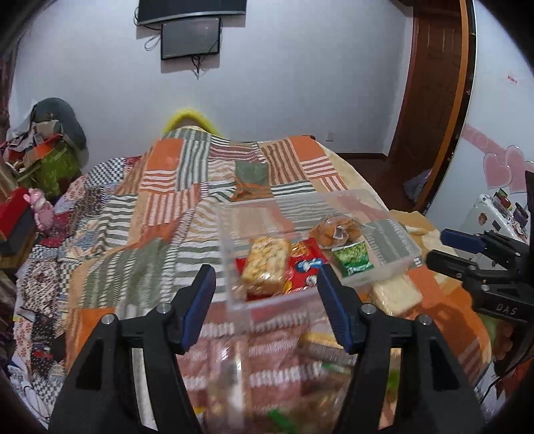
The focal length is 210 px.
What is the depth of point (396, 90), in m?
1.60
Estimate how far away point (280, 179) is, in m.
0.63
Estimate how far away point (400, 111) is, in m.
1.68
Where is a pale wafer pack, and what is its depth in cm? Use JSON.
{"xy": [395, 295], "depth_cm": 21.3}
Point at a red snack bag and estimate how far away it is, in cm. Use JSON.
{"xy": [305, 264], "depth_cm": 25.5}
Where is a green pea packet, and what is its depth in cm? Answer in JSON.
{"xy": [352, 257], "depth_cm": 27.4}
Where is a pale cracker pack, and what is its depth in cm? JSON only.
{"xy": [267, 264], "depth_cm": 22.5}
